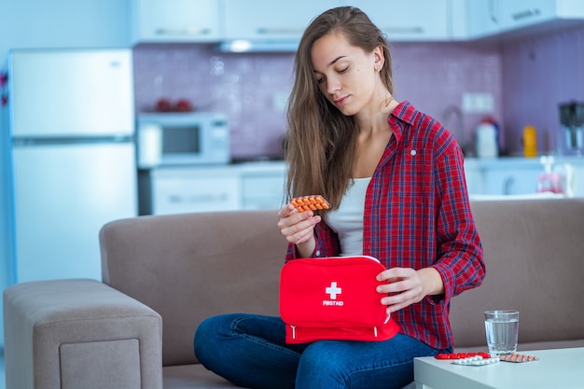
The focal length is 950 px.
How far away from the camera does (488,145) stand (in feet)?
19.8

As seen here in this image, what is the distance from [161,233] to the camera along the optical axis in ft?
8.60

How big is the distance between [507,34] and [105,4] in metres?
2.52

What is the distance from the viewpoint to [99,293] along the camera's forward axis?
2.27 metres

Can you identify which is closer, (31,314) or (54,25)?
(31,314)

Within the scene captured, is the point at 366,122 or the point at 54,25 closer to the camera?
the point at 366,122

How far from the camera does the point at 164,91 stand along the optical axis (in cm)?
600

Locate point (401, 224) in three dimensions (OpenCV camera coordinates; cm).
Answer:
(24, 7, 211)

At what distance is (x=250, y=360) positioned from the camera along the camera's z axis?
2.20 m

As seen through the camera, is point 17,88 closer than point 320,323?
No

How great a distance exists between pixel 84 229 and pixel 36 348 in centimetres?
339

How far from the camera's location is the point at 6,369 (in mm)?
2613

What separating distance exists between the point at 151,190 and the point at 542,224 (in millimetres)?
3153

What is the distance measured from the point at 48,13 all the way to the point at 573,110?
3179mm

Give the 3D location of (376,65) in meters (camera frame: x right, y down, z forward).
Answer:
(0.20, -0.31, 2.26)

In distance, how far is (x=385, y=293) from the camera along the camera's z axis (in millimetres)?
1856

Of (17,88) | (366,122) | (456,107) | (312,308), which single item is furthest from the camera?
(456,107)

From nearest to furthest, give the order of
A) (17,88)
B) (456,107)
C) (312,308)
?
(312,308) < (17,88) < (456,107)

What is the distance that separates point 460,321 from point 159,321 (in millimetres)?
978

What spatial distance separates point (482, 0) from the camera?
19.3 ft

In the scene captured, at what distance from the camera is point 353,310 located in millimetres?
1872

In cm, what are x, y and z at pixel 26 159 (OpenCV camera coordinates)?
(-145, -19, 520)

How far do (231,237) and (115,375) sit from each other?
2.44 feet
